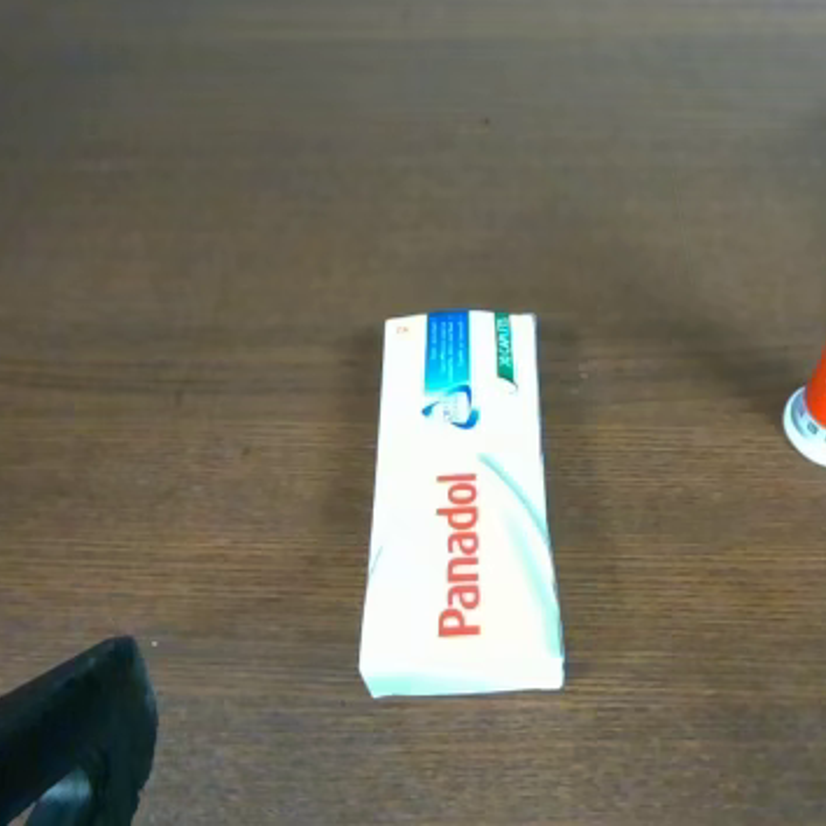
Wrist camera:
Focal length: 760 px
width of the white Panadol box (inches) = 1.9
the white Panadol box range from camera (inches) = 7.5
